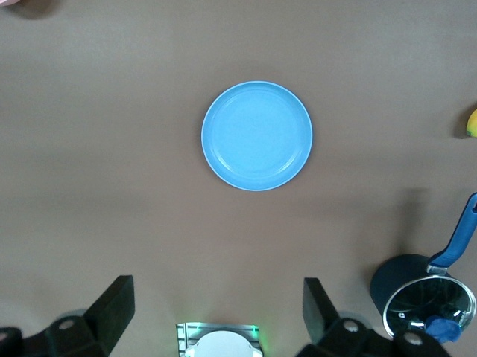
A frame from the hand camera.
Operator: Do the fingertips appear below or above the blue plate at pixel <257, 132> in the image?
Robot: The fingertips appear below the blue plate at pixel <257, 132> in the image.
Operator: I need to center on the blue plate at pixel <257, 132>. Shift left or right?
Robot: Right, I think.
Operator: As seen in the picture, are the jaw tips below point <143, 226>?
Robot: Yes.
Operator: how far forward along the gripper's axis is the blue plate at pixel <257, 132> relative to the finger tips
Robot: The blue plate at pixel <257, 132>: 14.7 inches.
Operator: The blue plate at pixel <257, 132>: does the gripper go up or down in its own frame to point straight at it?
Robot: Move the gripper up.
